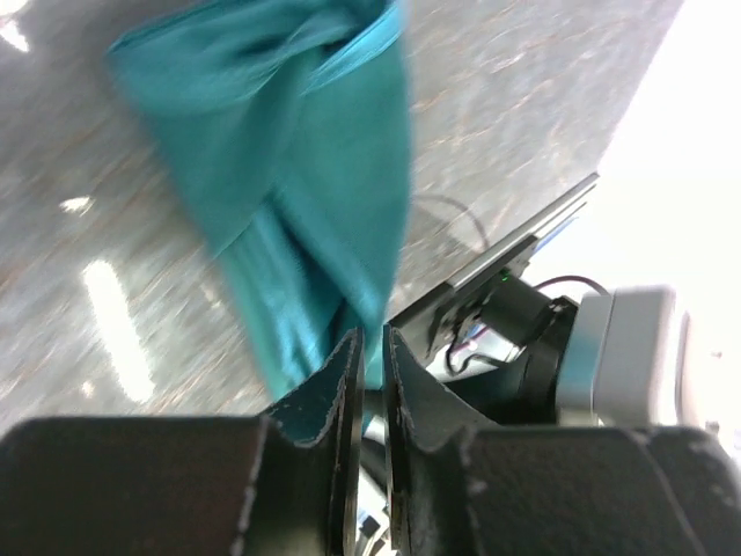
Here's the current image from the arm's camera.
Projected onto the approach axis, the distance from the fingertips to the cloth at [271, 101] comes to 2 in.
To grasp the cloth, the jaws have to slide left.
